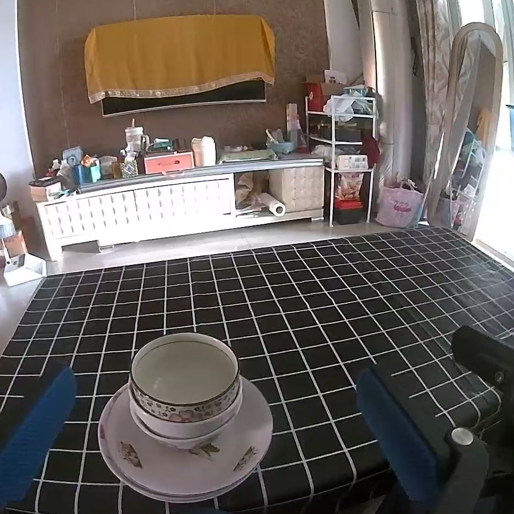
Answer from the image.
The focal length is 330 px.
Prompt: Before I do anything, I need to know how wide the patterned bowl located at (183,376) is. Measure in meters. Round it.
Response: roughly 0.09 meters

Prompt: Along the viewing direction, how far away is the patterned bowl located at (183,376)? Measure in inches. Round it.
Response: roughly 11 inches

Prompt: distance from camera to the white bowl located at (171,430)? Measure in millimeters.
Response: roughly 253 millimeters

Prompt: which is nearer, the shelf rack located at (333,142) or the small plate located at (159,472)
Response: the small plate

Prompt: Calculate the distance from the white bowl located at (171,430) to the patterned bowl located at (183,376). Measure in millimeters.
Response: roughly 48 millimeters

